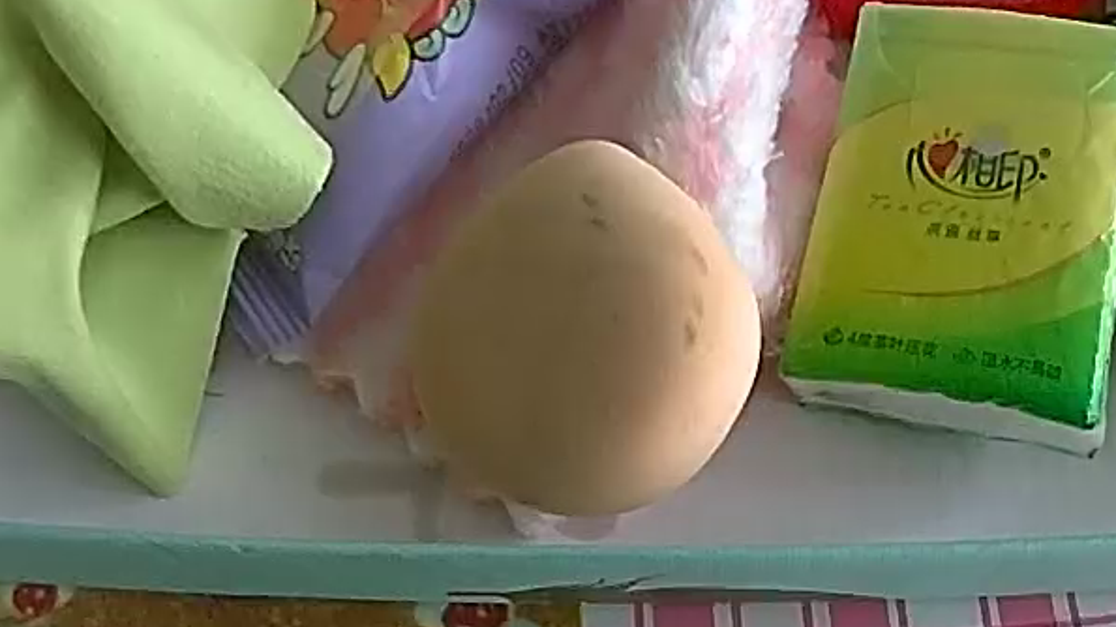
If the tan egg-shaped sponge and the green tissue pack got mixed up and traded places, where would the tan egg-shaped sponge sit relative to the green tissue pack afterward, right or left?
right
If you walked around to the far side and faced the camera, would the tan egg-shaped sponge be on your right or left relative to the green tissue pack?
right
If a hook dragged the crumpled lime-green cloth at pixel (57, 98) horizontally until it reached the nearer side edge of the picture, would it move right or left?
left
